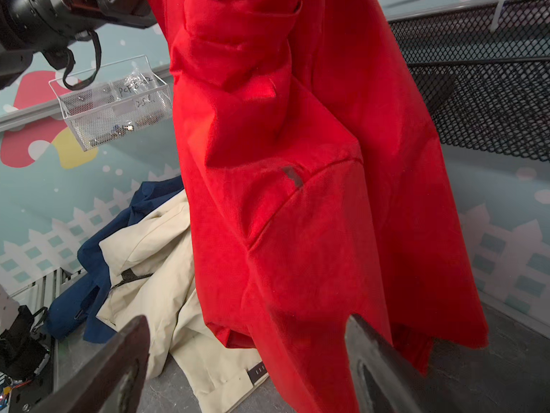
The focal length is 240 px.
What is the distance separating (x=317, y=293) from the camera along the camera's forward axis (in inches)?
5.89

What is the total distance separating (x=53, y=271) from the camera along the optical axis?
684 millimetres

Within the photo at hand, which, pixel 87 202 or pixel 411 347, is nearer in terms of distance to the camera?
pixel 411 347

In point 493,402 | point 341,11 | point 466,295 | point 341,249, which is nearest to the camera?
point 341,249

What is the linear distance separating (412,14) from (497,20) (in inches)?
3.91

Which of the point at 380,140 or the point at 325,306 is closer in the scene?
the point at 325,306

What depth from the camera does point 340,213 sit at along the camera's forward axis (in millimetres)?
149

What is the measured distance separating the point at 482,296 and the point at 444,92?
17.23 inches

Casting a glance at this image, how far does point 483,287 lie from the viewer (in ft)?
1.734

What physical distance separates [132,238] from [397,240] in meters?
0.482

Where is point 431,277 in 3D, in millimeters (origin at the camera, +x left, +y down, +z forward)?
(-173, 74, 295)

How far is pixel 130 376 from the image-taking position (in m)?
0.077

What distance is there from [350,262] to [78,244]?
87.4 centimetres

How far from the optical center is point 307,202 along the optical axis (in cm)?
14.2

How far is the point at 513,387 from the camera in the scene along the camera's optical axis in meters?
0.389

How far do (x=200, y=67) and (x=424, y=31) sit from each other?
387 mm

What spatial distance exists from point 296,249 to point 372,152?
124 millimetres

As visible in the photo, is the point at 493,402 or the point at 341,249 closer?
the point at 341,249

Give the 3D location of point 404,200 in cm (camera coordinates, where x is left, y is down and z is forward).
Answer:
(-12.5, -0.7, 25.3)

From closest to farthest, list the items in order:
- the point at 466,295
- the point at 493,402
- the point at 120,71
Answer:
the point at 466,295, the point at 493,402, the point at 120,71

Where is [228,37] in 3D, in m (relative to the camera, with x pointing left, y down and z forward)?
(0.025, -0.084, 0.123)

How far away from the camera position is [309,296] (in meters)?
0.148

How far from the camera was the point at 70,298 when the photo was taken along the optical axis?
1.838 feet
